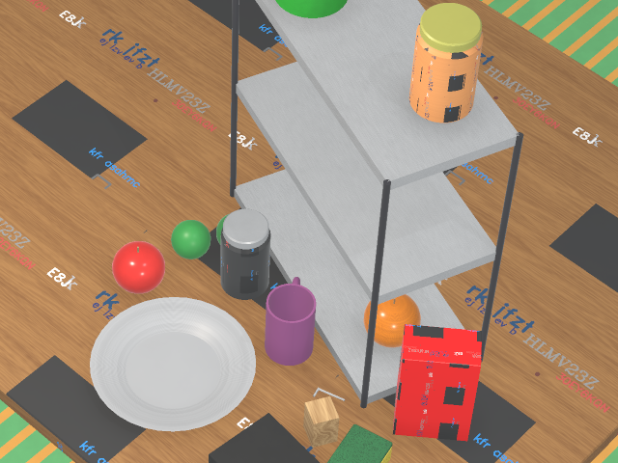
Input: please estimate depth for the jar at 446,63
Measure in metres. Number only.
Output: 2.30
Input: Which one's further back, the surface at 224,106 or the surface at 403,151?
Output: surface at 224,106
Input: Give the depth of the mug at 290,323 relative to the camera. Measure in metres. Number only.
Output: 2.64
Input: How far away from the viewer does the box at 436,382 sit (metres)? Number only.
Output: 2.54
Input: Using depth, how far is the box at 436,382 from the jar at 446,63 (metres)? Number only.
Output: 0.46
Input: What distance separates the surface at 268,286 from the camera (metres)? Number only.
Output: 2.80
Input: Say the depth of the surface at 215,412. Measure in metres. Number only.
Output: 2.64
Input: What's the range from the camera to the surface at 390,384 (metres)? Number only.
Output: 2.68
